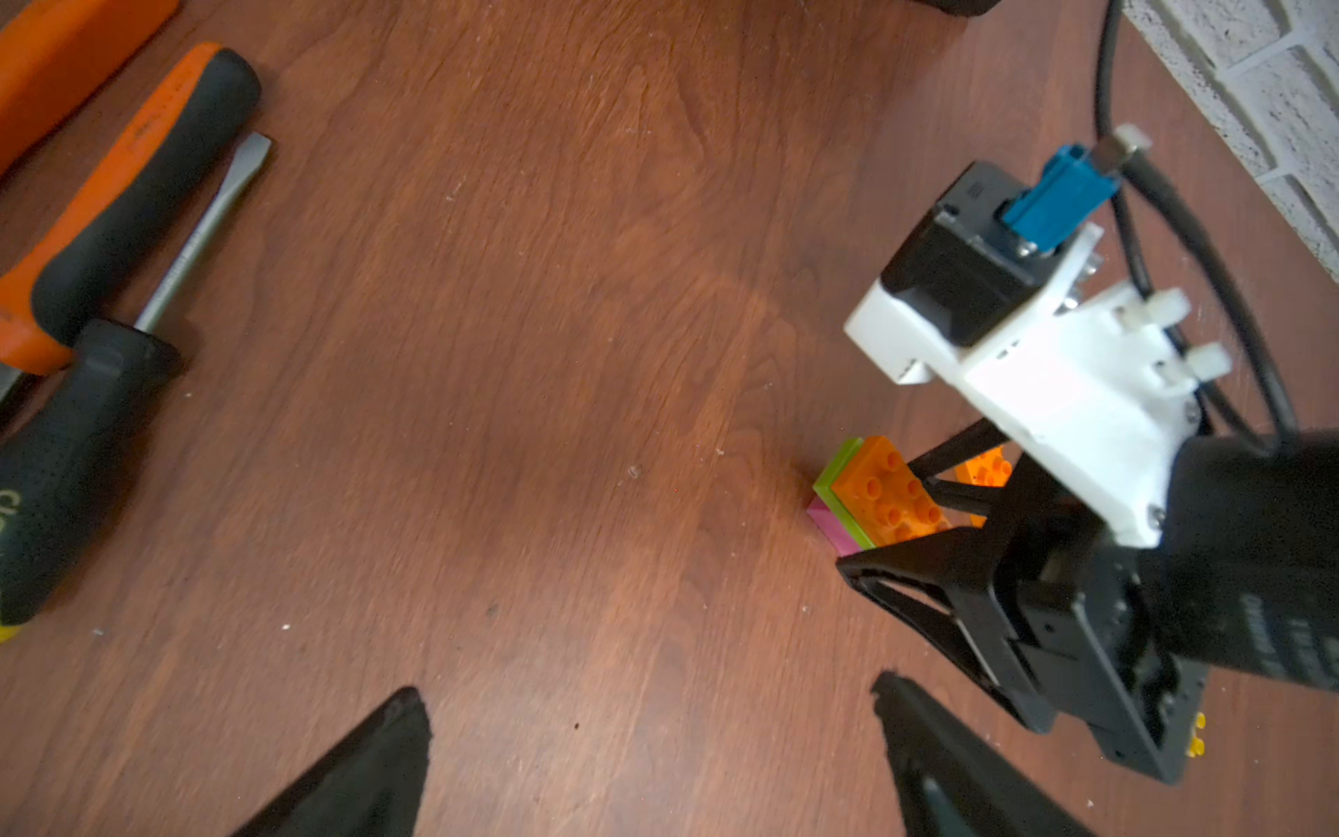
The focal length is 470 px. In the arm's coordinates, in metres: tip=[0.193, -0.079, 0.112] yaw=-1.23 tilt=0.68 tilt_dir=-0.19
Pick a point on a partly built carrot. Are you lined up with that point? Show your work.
Partly built carrot: at (881, 499)
Going straight down, the gripper lands at: (560, 590)
Gap right in the image ≈ 0.137 m
Gap up in the image ≈ 0.034 m
Image right, in the arm's axes = (cos(yaw), sin(yaw)) = (cos(-1.23), sin(-1.23)) = (0.334, -0.942)
Image up, in the arm's axes = (-sin(yaw), cos(yaw)) = (0.942, 0.334)
Move = gap right * image right + gap up * image up = 0.137 * (0.334, -0.942) + 0.034 * (0.942, 0.334) = (0.078, -0.118) m
Target = tip + move = (0.193, -0.079) + (0.078, -0.118) = (0.271, -0.197) m
Length of the move = sqrt(0.078^2 + (-0.118)^2) = 0.141 m
Lined up (within 0.02 m)? 0.141 >= 0.02, so no
